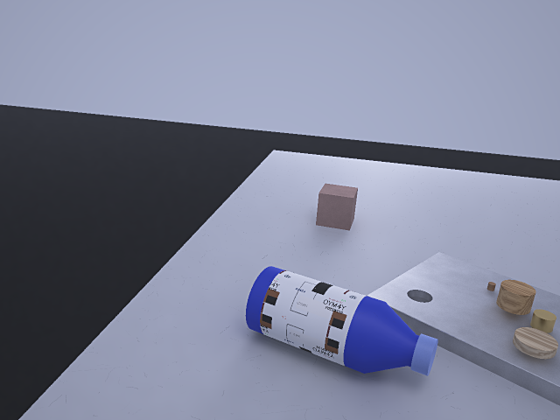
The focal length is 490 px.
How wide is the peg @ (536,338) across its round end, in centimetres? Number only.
3.4

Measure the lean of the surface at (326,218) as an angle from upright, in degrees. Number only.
0

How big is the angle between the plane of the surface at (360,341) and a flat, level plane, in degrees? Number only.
69

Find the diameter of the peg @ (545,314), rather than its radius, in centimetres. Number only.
1.9

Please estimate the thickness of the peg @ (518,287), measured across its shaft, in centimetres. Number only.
3.2

